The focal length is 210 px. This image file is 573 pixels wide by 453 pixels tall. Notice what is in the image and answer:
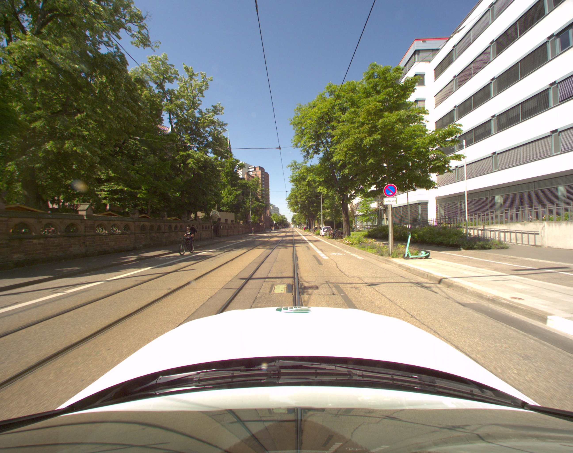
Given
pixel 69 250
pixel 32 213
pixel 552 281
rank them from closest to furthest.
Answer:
pixel 552 281, pixel 32 213, pixel 69 250

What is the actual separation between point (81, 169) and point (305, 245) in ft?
52.3

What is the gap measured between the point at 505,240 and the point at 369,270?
1161 cm

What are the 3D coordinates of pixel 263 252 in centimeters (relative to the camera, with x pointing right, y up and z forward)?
(-167, -164, 1314)

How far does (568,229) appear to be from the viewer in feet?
32.7

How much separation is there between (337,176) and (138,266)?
14501 millimetres

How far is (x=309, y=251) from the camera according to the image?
13.4m

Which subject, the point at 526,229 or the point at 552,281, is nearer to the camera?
the point at 552,281

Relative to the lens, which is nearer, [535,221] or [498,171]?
[535,221]

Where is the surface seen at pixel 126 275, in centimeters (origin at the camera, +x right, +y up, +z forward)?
(-577, -174, 755)

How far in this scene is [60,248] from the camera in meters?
10.1

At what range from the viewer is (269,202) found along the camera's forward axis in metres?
54.7

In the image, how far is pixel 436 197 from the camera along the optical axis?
25.3 metres

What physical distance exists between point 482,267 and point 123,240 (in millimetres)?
18482

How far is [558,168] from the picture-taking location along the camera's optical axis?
13638mm

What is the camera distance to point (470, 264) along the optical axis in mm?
7545

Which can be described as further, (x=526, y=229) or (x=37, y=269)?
(x=526, y=229)

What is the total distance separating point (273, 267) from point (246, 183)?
56834 mm

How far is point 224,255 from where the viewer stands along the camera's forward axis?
1215 centimetres

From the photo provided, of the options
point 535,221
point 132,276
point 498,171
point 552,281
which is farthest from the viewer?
point 498,171

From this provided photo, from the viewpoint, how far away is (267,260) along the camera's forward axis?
9717 mm

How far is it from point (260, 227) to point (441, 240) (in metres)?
62.9

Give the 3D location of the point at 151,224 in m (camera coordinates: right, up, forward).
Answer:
(-10.83, 0.09, 16.72)
